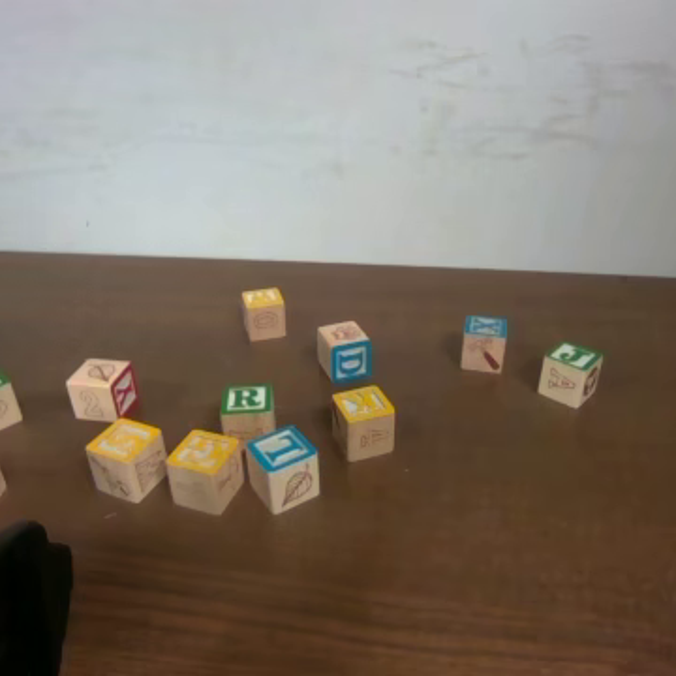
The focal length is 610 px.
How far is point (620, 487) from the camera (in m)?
0.358
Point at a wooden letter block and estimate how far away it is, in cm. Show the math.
Pixel: (284, 459)
Opposite edges: (271, 435), (297, 503)
Size in the image = √((297 − 271)² + (503 − 435)²) = 73 px
Real size ≈ 4.0 cm
Depth = focal length × real size / size in the image = 610 × 4.0 / 73 = 33.4 cm
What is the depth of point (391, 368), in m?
0.469
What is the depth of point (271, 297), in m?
0.503
